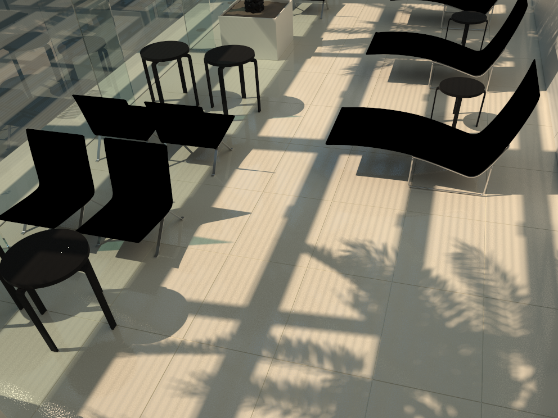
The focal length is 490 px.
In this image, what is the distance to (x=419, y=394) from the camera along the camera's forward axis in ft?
11.7

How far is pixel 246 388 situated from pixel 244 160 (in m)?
3.39

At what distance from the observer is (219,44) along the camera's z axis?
9756mm

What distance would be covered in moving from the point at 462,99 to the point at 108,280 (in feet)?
18.3

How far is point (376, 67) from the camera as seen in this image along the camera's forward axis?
8550 mm

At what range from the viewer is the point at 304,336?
13.4 ft

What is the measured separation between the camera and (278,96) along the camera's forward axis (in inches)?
310

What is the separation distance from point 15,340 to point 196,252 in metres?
1.83

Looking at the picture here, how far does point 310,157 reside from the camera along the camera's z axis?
21.0 feet

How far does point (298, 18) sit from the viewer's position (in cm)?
1069

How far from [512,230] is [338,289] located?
6.53 ft

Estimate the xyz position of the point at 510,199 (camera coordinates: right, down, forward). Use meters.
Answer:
(2.55, -0.10, 5.51)

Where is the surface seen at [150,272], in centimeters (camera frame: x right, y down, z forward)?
(-127, 62, 482)

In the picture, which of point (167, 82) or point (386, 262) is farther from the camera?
point (167, 82)

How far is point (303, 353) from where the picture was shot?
3926mm

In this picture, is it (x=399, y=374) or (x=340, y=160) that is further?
(x=340, y=160)

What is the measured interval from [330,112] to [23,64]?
3870 mm

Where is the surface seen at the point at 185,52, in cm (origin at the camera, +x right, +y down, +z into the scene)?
(-128, -211, 728)

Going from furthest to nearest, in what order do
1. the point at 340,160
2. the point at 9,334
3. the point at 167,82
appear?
the point at 167,82 > the point at 340,160 > the point at 9,334

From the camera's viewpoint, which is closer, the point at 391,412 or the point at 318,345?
the point at 391,412

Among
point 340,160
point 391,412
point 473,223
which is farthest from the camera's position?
point 340,160

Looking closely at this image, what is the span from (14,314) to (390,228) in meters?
3.76

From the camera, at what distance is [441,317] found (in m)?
4.17
